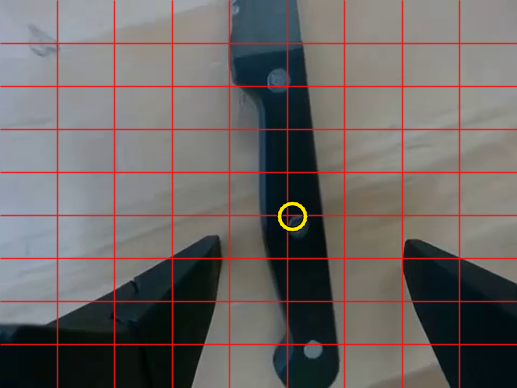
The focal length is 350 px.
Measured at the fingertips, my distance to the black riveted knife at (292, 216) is 2.3 cm.
